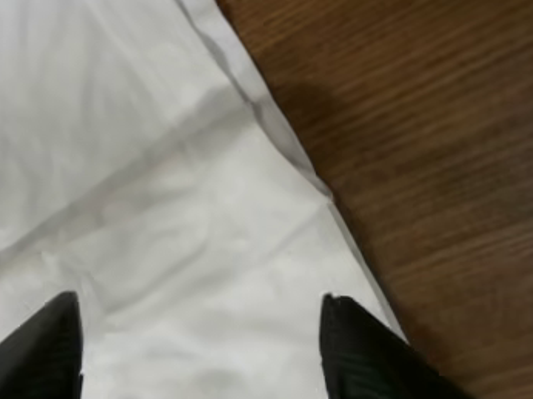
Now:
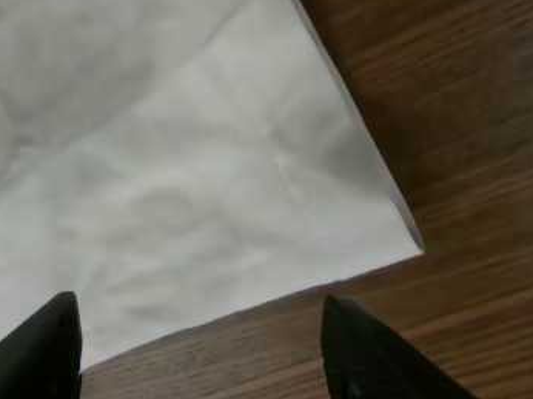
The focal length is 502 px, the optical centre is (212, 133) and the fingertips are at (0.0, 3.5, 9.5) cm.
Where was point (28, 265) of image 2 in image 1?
out of view
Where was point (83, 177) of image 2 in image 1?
[152, 354]
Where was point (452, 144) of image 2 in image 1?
[477, 349]
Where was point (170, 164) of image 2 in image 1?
[230, 347]
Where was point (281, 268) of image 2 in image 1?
out of view
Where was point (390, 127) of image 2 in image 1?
[422, 330]
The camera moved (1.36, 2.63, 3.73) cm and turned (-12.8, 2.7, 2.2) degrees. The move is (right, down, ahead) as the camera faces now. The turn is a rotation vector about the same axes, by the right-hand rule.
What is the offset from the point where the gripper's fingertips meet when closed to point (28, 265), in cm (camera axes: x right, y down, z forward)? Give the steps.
Same point in image 1: out of view, so can't triangulate
Estimated depth ~ 17.8 cm
Right of the camera = (x - centre x) * depth / focal length = (28 - 212) * 17.8 / 502 = -6.5 cm
Down from the camera = (y - centre y) * depth / focal length = (265 - 133) * 17.8 / 502 = 4.7 cm
Offset = (right, down, depth) - fingertips = (-6.5, 4.7, 17.8) - (0.0, 3.5, 9.5) = (-6.5, 1.2, 8.3) cm
Is that point where the fingertips would close? no
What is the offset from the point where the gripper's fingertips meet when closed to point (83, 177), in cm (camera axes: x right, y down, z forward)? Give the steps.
Same point in image 1: (152, 354)
Lens distortion: small
Corrected for the turn = (152, 354) rotated by (12.8, -2.7, -2.2) degrees = (139, 234)
Parallax in y = 234 - 177 = 57 px
Pixels from centre = 234 - 133 = 101 px
Depth = (focal length * move down - pixels from centre * move ahead) / parallax = (502 * 2.63 - 101 * 3.73) / 57 = (1320.26 - 376.73) / 57 = 943.53 / 57 = 16.6 cm
Right of the camera = (x - centre x) * depth / focal length = (83 - 212) * 16.6 / 502 = -4.3 cm
Down from the camera = (y - centre y) * depth / focal length = (177 - 133) * 16.6 / 502 = 1.5 cm
Offset = (right, down, depth) - fingertips = (-4.3, 1.5, 16.6) - (0.0, 3.5, 9.5) = (-4.3, -2.0, 7.1) cm
Is that point where the fingertips would close? no
